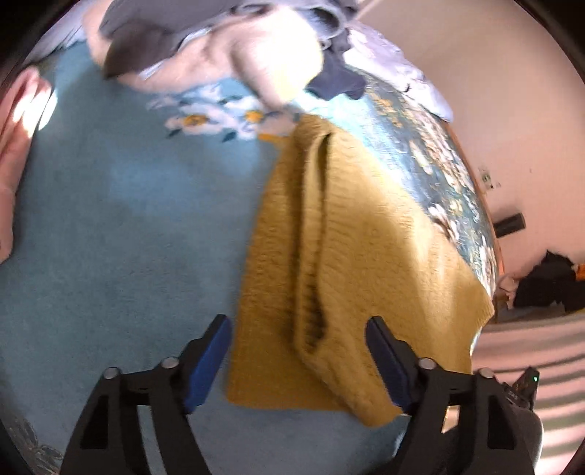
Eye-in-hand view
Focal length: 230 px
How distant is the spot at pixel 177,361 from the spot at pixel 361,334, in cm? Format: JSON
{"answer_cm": 13.9}
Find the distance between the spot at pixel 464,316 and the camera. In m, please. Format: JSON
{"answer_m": 0.273}
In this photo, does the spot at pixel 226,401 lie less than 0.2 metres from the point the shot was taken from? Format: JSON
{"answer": true}
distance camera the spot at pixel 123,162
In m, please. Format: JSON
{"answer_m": 0.139}
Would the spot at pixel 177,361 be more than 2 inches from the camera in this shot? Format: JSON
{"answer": true}
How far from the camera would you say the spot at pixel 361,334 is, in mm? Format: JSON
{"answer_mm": 166}
